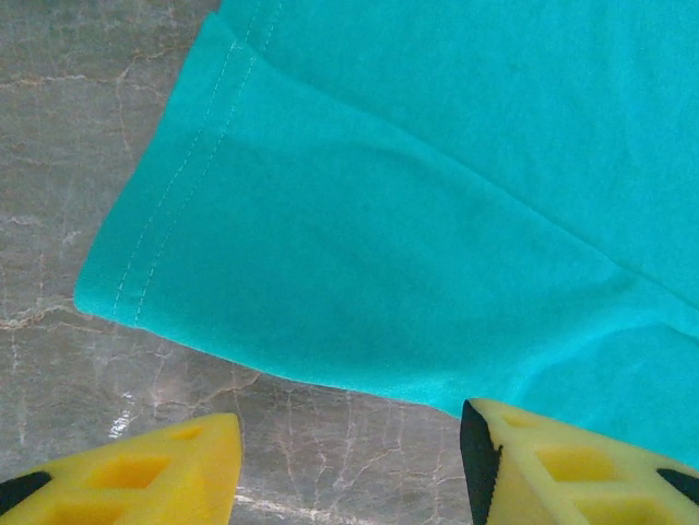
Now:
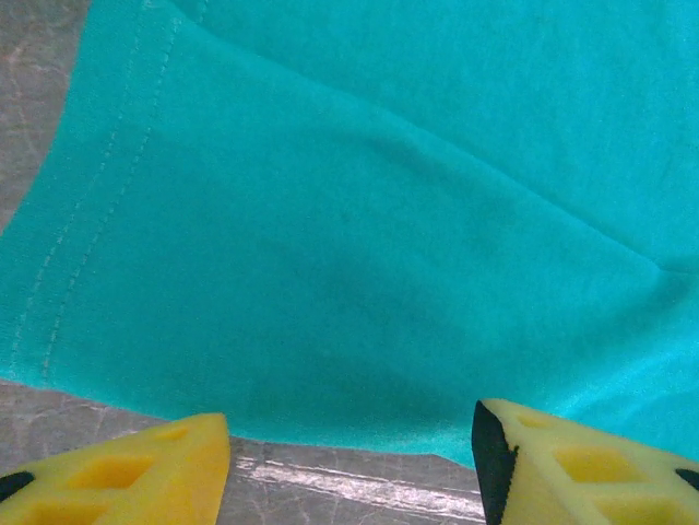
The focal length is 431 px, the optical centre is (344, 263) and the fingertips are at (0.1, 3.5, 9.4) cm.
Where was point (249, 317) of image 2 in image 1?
[288, 281]
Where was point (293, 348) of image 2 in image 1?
[321, 306]
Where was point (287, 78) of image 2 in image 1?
[326, 101]
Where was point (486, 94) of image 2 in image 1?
[473, 120]
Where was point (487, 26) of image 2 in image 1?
[474, 70]
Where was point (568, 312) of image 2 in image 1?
[538, 290]
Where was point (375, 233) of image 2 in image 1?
[388, 221]
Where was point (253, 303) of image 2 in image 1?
[292, 270]
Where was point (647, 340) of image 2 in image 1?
[598, 317]
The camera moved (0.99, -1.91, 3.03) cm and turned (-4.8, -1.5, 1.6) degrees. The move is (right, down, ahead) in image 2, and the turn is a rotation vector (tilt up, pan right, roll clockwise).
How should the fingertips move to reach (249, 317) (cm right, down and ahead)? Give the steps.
Same point in image 1: (288, 281)
Lens distortion: small
Corrected for the turn = (288, 281) rotated by (4.8, 1.5, -1.6) degrees = (299, 246)
Disparity in y = 246 − 317 = -71 px
Pixels from centre = 246 − 263 = -17 px
Depth = (focal length × move down − pixels from centre × move ahead) ÷ disparity = (431 × (-1.91) − (-17) × 3.03) ÷ (-71) = (-823.21 − (-51.51)) ÷ (-71) = -771.7 ÷ (-71) = 10.9 cm
Right of the camera = (x − centre x) × depth ÷ focal length = (249 − 344) × 10.9 ÷ 431 = -2.4 cm
Down from the camera = (y − centre y) × depth ÷ focal length = (317 − 263) × 10.9 ÷ 431 = 1.4 cm
Offset = (right, down, depth) − fingertips = (-2.4, 1.4, 10.9) − (0.1, 3.5, 9.4) = (-2.5, -2.1, 1.5) cm
Between the fingers? no
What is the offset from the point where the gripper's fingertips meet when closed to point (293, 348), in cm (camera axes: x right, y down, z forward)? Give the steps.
Same point in image 1: (321, 306)
Lens distortion: small
Corrected for the turn = (321, 306) rotated by (4.8, 1.5, -1.6) degrees = (333, 270)
Disparity in y = 270 − 348 = -78 px
Pixels from centre = 270 − 263 = 7 px
Depth = (focal length × move down − pixels from centre × move ahead) ÷ disparity = (431 × (-1.91) − 7 × 3.03) ÷ (-78) = (-823.21 − 21.21) ÷ (-78) = -844.42 ÷ (-78) = 10.8 cm
Right of the camera = (x − centre x) × depth ÷ focal length = (293 − 344) × 10.8 ÷ 431 = -1.3 cm
Down from the camera = (y − centre y) × depth ÷ focal length = (348 − 263) × 10.8 ÷ 431 = 2.1 cm
Offset = (right, down, depth) − fingertips = (-1.3, 2.1, 10.8) − (0.1, 3.5, 9.4) = (-1.4, -1.4, 1.4) cm
Between the fingers? no
